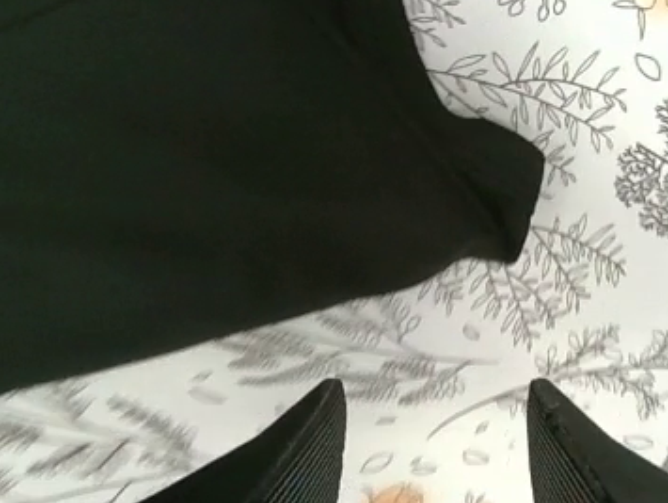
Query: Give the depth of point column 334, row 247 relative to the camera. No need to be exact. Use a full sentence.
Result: Point column 334, row 247 has a depth from the camera of 0.19 metres.
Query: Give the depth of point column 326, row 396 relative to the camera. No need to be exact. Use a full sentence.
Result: Point column 326, row 396 has a depth from the camera of 0.13 metres.
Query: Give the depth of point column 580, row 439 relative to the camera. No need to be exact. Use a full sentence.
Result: Point column 580, row 439 has a depth from the camera of 0.10 metres.
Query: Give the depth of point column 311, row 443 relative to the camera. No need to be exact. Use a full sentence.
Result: Point column 311, row 443 has a depth from the camera of 0.11 metres.
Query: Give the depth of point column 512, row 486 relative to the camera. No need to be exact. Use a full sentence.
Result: Point column 512, row 486 has a depth from the camera of 0.23 metres.
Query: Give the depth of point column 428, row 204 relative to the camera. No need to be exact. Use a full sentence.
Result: Point column 428, row 204 has a depth from the camera of 0.18 metres.
